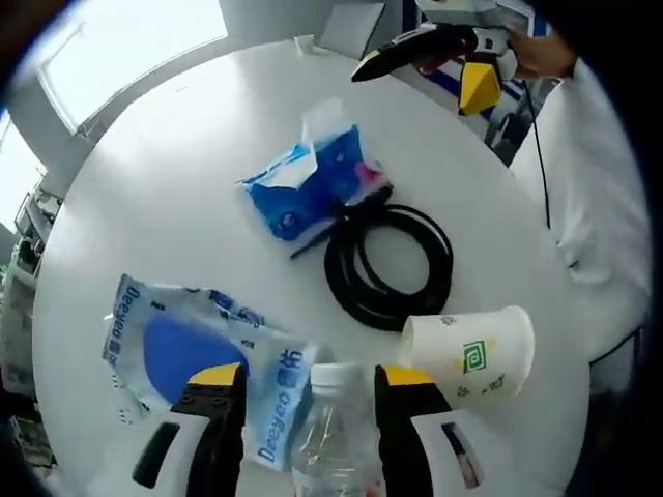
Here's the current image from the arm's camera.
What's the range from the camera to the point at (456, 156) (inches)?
8.9 inches from the camera.
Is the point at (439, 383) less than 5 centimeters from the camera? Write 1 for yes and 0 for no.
0
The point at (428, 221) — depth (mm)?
Maybe 192 millimeters.
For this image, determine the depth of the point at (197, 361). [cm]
I'd say 16.4 centimeters.
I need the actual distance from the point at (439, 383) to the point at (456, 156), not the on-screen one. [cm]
About 26.6 centimeters, straight-line.
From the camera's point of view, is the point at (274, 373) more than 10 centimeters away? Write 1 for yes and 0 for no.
1
